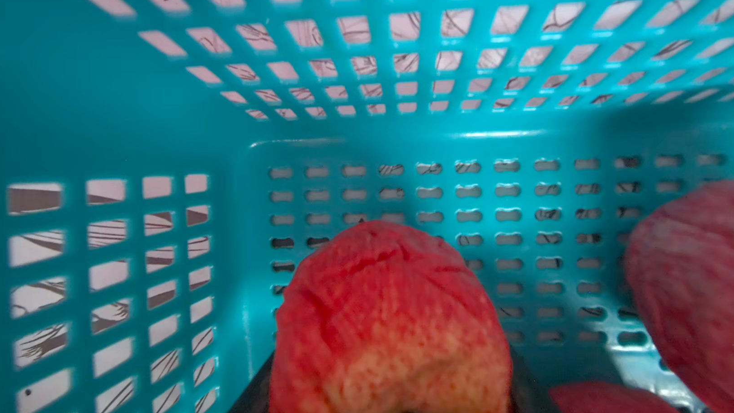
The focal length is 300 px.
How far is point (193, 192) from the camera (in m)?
0.11
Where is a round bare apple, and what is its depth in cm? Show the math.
Pixel: (389, 323)
Opposite edges: (277, 332), (503, 332)
Apparent size = 503 - 277 = 226 px
Real size ≈ 4.6 cm
Depth = focal length * real size / apparent size = 300 * 4.6 / 226 = 6.1 cm
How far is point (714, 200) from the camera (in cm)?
8.4
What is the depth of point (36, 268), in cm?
6.9
